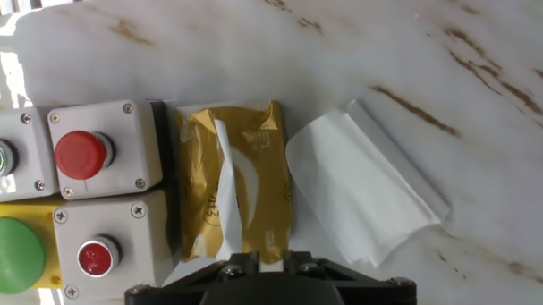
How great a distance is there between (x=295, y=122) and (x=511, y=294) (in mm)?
254

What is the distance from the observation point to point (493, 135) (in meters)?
0.35

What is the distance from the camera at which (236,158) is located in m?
0.31

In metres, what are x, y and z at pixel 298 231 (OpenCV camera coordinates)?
(0.025, 0.073, 0.378)

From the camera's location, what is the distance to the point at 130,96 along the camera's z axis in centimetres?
37.3

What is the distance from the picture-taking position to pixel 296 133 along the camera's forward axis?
36.8cm

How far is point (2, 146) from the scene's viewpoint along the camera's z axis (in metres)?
0.30

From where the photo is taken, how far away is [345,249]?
374 mm

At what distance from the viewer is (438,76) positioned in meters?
0.35

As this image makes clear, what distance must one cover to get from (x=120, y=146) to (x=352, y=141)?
0.19 meters

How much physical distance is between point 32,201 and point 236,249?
17.4 centimetres

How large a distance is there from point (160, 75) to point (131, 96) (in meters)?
0.03

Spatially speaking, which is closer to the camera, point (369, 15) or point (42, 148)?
point (42, 148)

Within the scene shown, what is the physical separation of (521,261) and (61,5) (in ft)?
1.56

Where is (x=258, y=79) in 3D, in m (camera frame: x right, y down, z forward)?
(-0.011, -0.066, 0.363)

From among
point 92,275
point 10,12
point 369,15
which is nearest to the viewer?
point 92,275

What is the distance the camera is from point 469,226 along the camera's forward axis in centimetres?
36.7

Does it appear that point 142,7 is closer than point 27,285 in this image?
No

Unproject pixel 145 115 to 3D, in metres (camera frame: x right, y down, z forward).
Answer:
(-0.099, -0.029, 0.318)

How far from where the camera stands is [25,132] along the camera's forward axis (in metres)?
0.31

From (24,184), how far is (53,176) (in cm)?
2.2

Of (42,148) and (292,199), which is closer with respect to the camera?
(42,148)

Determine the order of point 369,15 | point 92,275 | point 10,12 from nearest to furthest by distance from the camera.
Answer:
point 92,275, point 369,15, point 10,12
